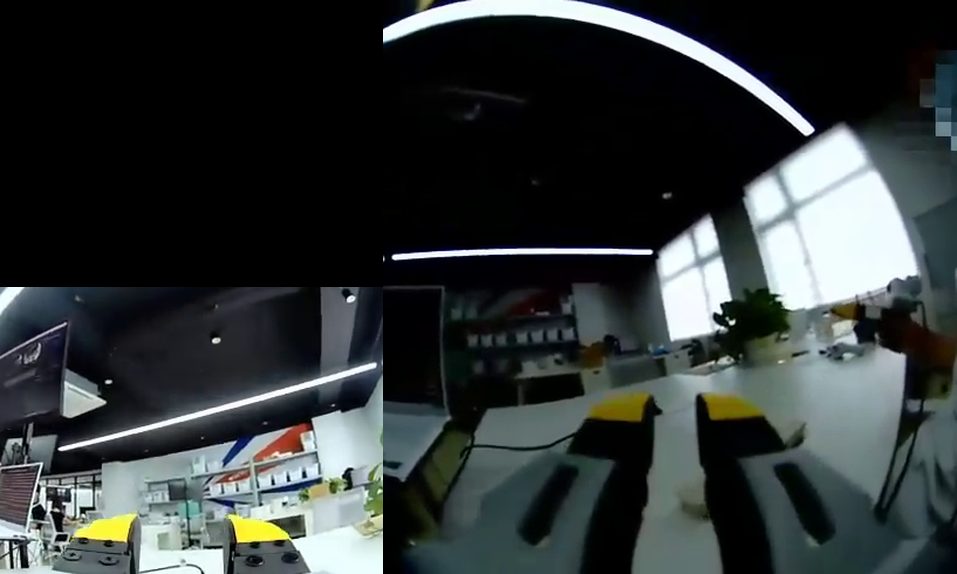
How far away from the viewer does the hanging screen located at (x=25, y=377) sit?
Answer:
The hanging screen located at (x=25, y=377) sits about 74 centimeters away.
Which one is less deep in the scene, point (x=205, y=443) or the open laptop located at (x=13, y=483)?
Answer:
Should be the open laptop located at (x=13, y=483).
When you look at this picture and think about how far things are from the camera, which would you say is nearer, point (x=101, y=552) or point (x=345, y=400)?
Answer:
Point (x=101, y=552), I think.
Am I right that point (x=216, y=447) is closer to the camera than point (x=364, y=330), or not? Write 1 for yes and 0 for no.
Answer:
0
